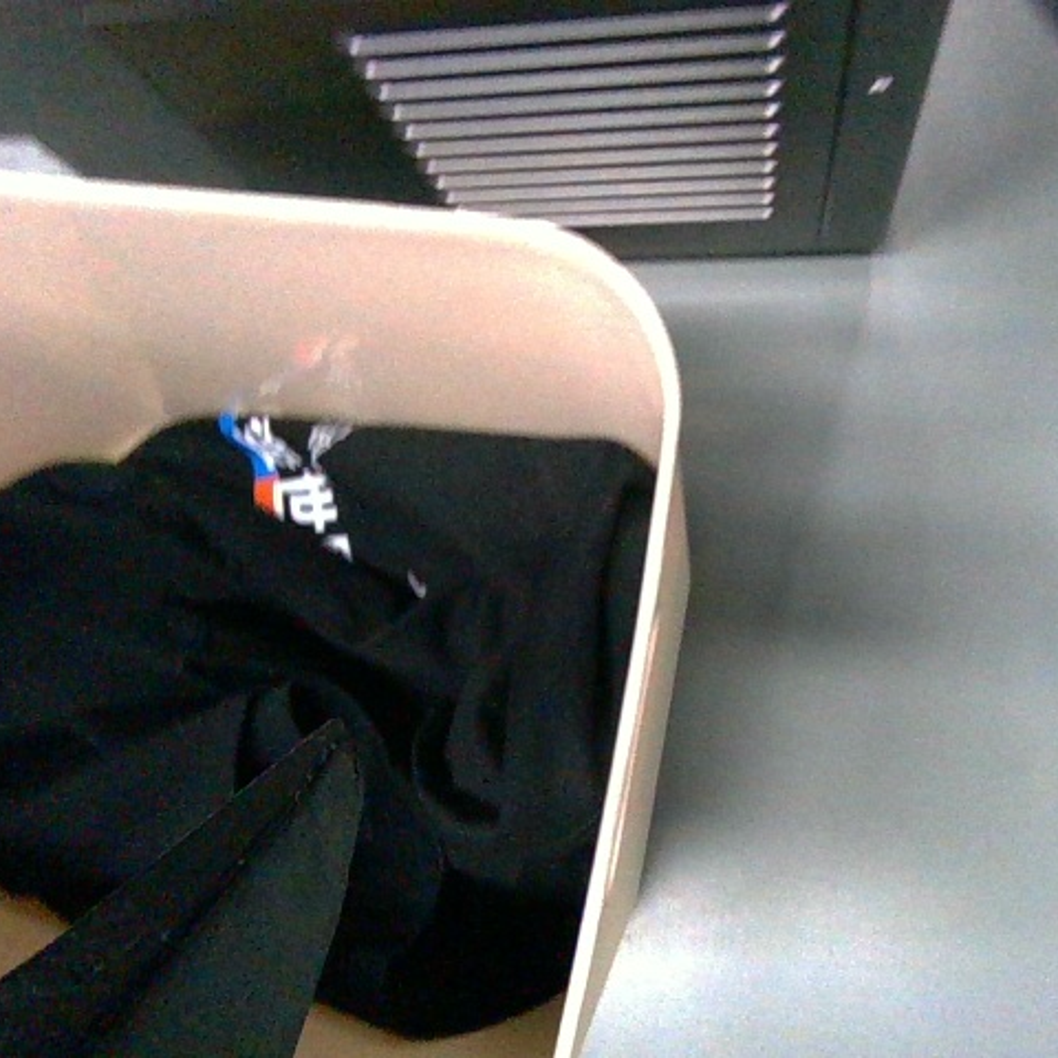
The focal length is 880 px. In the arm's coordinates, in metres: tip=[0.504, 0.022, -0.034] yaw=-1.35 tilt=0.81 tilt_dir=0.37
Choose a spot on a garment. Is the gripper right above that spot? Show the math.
Garment: pixel (139, 633)
Spot straight below the gripper: (743, 777)
Error right in the image: about -0.259 m
Error up in the image: about 0.056 m
Image right, in the arm's axes = (cos(yaw), sin(yaw)) = (cos(-1.35), sin(-1.35)) = (0.219, -0.976)
Image up, in the arm's axes = (-sin(yaw), cos(yaw)) = (0.976, 0.219)
Move = error right * image right + error up * image up = -0.259 * (0.219, -0.976) + 0.056 * (0.976, 0.219) = (-0.002, 0.265) m
New position = tip + move = (0.504, 0.022) + (-0.002, 0.265) = (0.502, 0.287) m
Length of the move = sqrt((-0.002)^2 + 0.265^2) = 0.265 m
Lined up (within 0.02 m)? 0.265 >= 0.02, so no
